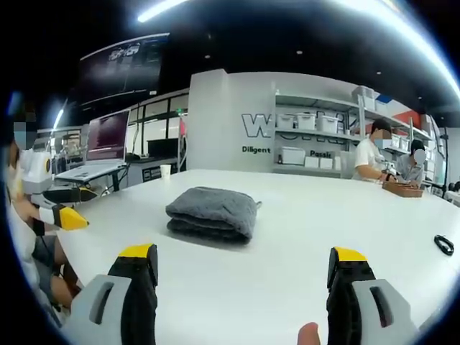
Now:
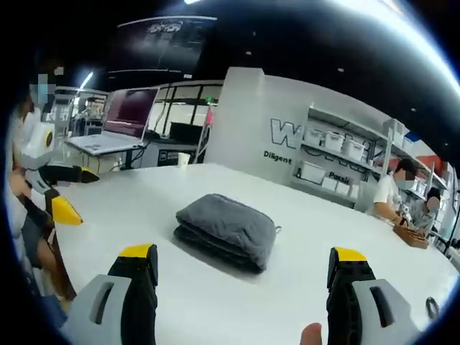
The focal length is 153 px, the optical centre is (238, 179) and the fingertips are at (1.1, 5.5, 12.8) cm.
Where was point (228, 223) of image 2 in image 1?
[209, 204]
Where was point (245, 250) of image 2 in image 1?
[227, 222]
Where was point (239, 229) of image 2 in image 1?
[219, 206]
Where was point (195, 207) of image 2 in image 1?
[180, 200]
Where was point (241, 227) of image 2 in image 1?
[221, 204]
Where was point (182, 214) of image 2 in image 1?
[169, 208]
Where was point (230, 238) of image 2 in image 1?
[212, 215]
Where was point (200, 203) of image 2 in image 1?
[184, 196]
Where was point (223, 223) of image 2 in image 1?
[204, 205]
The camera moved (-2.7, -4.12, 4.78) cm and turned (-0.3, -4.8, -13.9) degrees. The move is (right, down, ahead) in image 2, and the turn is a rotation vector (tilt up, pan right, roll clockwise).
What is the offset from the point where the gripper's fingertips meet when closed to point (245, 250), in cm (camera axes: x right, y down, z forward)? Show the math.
Same point in image 1: (227, 222)
Lens distortion: too large to triangulate
Depth: about 22.6 cm
Right of the camera: about 1.2 cm
Down from the camera: about 11.4 cm
Offset = (right, down, depth) - fingertips = (1.2, 11.4, 22.6) - (1.1, 5.5, 12.8) = (0.1, 5.9, 9.8) cm
Between the fingers? no
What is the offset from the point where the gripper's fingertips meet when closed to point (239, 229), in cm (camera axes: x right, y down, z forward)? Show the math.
Same point in image 1: (219, 206)
Lens distortion: small
Corrected for the turn = (219, 206) rotated by (0.3, 4.8, 13.9) degrees = (226, 201)
Parallax in y = 201 - 229 = -28 px
Pixels from centre = 201 - 179 = 22 px
Depth = (focal length * move down - pixels from centre * move ahead) / parallax = (153 * (-4.12) - 22 * 4.78) / (-28) = (-630.36 - 105.16) / (-28) = -735.52 / (-28) = 26.3 cm
Right of the camera: about 0.3 cm
Down from the camera: about 9.0 cm
Offset = (right, down, depth) - fingertips = (0.3, 9.0, 26.3) - (1.1, 5.5, 12.8) = (-0.8, 3.5, 13.5) cm
Between the fingers? no
